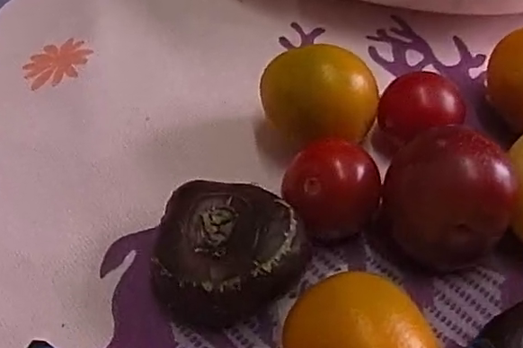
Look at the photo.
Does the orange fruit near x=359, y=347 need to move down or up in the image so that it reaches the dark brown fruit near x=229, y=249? up
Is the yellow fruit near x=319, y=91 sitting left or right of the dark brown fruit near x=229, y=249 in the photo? right
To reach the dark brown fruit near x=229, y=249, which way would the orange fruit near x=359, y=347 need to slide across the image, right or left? left
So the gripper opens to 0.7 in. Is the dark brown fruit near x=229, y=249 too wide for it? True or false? true
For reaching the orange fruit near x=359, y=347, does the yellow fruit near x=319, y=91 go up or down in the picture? down
